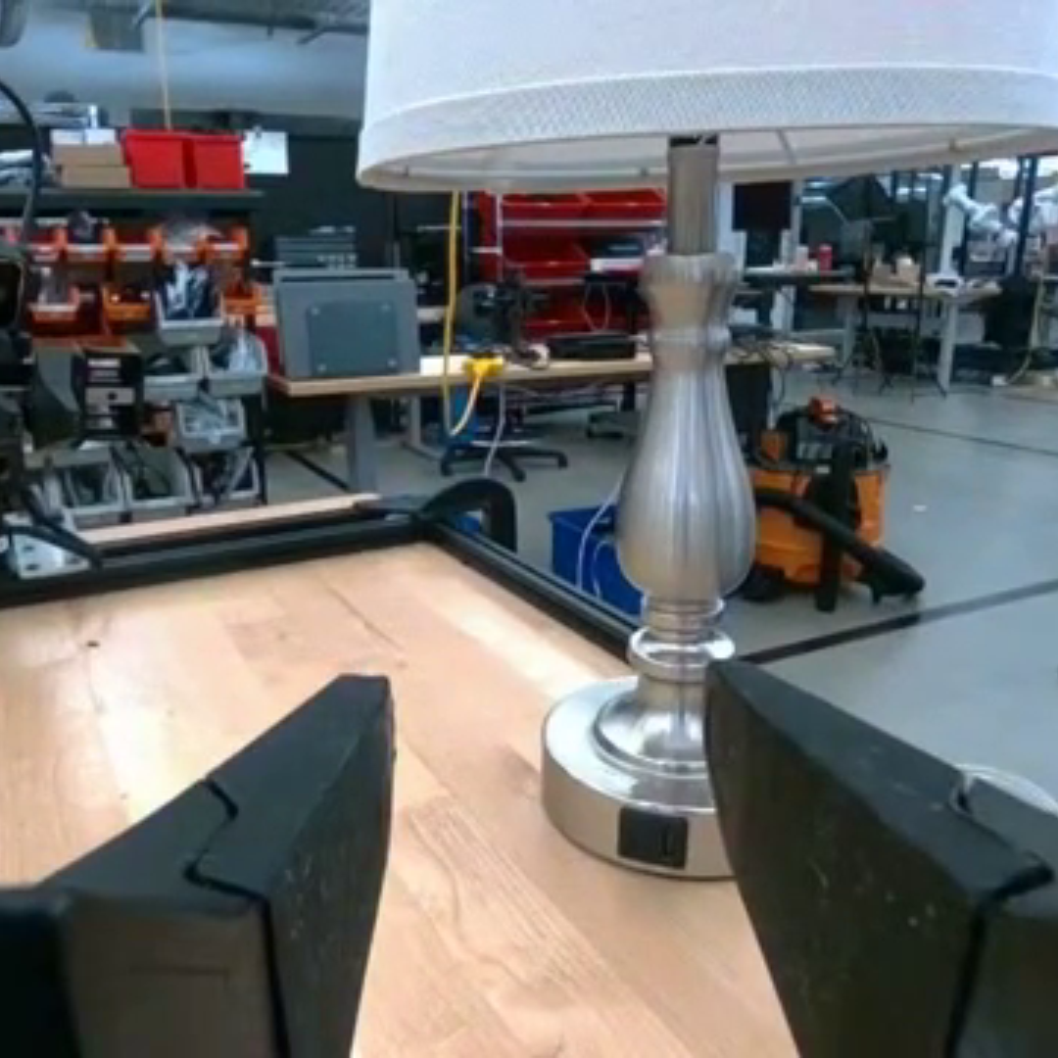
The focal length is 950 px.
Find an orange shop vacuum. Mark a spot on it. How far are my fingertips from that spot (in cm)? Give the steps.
Where the fingertips would meet: pixel (553, 695), depth: about 10.9 cm
Orange shop vacuum: pixel (818, 459), depth: about 284.4 cm
Ahead = object depth - fingertip depth = 284.4 - 10.9 = 273.5 cm
Right of the fingertips: about 106.6 cm
Down from the fingertips: about -24.3 cm
Total distance = sqrt(ahead^2 + right^2 + down^2) = sqrt(273.5^2 + 106.6^2 + (-24.3)^2) = 294.5 cm
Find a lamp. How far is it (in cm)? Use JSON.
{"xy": [530, 92], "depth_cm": 26.2}
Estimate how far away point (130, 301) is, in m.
2.20
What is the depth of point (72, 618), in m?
0.67
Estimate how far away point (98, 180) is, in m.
2.18
